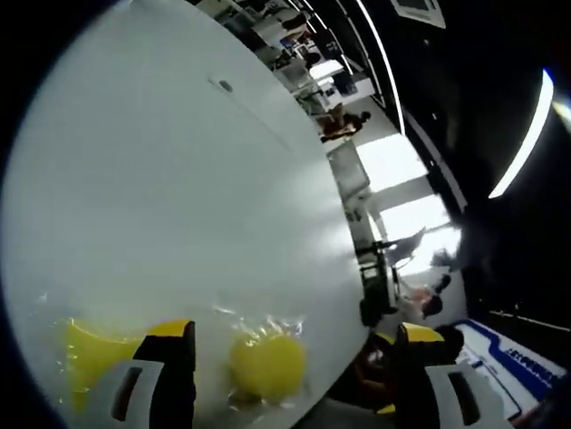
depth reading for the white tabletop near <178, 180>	0.2 m
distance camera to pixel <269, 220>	0.3 m
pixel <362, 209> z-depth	2.2 m
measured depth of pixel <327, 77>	5.0 m
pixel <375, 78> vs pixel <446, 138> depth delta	1.4 m
